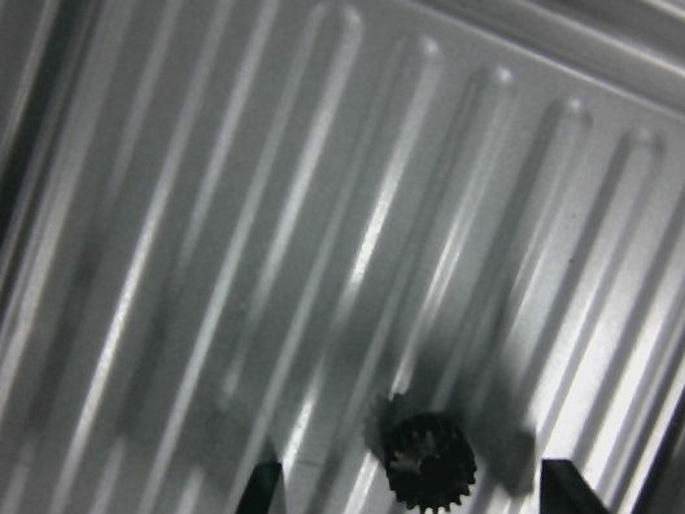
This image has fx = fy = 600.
Compute the norm of the vector from the surface at (30, 383) to the surface at (633, 214). (in metres) Answer in a sentence.

The surface at (30, 383) and the surface at (633, 214) are 0.155 m apart.

How far away does the surface at (30, 383) sit from the point where this was shot in metres? Answer in a sentence.

In camera coordinates, the surface at (30, 383) has a depth of 0.148 m.

How far does the camera sit from the surface at (371, 182) in metres? Answer in a sentence.

The surface at (371, 182) has a depth from the camera of 0.147 m.

I'd like the distance from the camera to the surface at (301, 183). (in metres) Answer in a sentence.

In camera coordinates, the surface at (301, 183) has a depth of 0.146 m.

Check: the surface at (623, 258) nearer than 0.33 m to camera? (Y/N)

Y

